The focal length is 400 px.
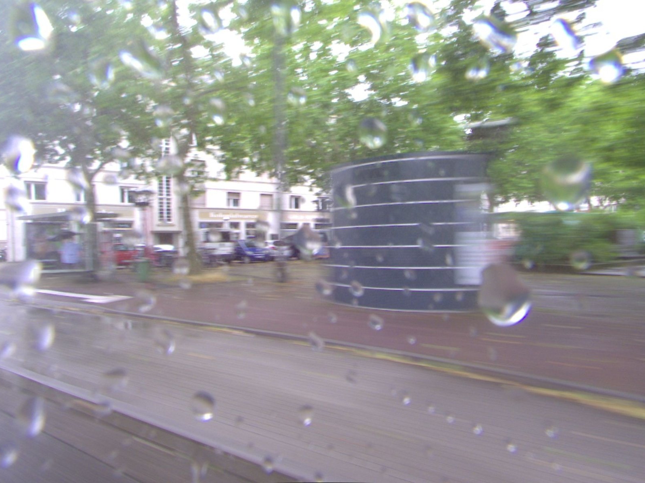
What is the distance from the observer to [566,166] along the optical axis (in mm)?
33535

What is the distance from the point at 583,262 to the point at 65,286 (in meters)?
18.6

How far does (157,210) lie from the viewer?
127 ft

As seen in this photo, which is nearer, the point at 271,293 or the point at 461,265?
the point at 461,265

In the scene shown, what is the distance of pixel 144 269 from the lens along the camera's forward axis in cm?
1157

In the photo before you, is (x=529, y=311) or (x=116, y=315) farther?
(x=116, y=315)

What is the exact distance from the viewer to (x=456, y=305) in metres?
6.78

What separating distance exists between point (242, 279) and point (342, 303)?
25.5ft

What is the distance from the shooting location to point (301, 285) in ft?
39.6

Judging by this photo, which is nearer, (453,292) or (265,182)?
(453,292)

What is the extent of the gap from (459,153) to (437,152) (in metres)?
0.36

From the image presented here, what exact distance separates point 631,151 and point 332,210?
38.1 ft

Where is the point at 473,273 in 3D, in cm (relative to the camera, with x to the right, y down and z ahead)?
(263, 54, 688)

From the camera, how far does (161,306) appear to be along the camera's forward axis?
929 cm

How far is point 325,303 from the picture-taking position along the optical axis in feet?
28.2

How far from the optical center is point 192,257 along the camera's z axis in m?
14.7

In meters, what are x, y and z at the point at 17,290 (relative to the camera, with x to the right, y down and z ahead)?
(-10.08, 1.55, 13.02)

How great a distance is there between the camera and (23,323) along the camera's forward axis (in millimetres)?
8275

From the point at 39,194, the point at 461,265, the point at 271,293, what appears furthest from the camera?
the point at 39,194

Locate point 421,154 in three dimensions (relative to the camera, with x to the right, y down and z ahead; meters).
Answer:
(1.72, -1.45, 6.88)

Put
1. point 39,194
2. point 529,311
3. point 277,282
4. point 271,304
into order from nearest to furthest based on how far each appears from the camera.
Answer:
point 529,311
point 271,304
point 277,282
point 39,194

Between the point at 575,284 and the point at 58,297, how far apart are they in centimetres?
1441

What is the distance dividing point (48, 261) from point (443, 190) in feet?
52.6
